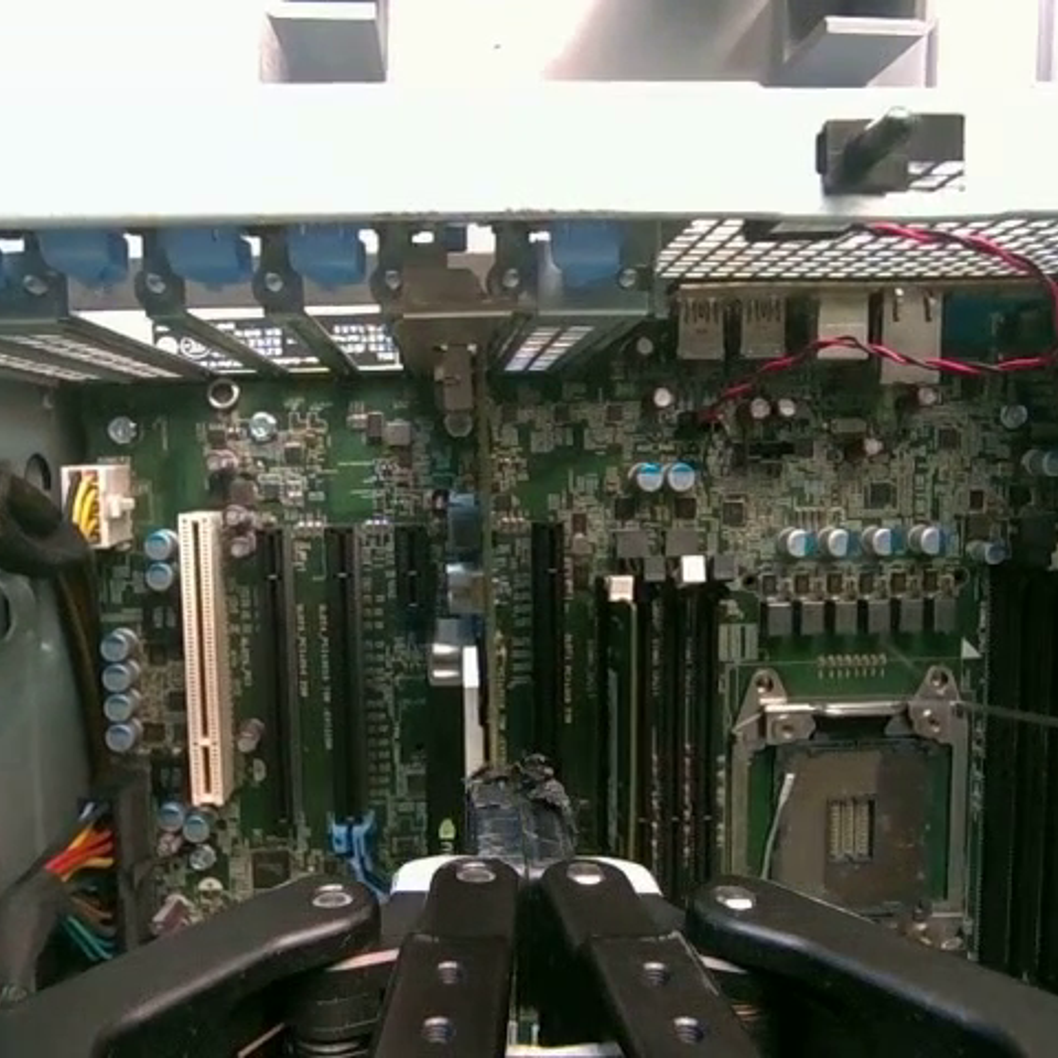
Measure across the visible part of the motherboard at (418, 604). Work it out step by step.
Physical size ≈ 27.5 cm
Endpoints: (102, 591), (992, 630)
Size in pixels = √((992 - 102)² + (630 - 591)²) = 891 px
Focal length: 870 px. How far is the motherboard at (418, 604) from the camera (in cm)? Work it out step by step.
Distance from the camera = focal length × physical size / size in pixels = 870 × 27.5 / 891 = 26.9 cm
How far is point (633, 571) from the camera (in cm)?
26.3
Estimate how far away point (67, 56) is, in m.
0.263
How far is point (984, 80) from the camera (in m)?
0.276
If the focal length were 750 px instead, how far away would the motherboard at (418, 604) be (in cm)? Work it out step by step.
Distance from the camera = focal length × physical size / size in pixels = 750 × 27.5 / 891 = 23.1 cm
